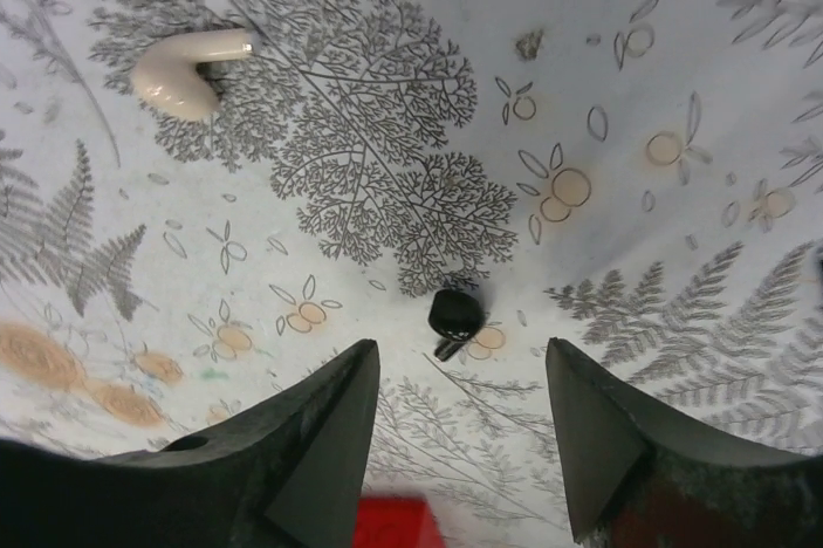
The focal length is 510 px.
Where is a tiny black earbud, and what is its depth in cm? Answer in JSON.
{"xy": [458, 319], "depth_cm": 15.6}
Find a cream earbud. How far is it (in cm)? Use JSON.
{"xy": [172, 88], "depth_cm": 11.9}
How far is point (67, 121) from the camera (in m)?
0.139
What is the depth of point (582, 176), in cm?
13.0
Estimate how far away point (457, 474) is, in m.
0.225
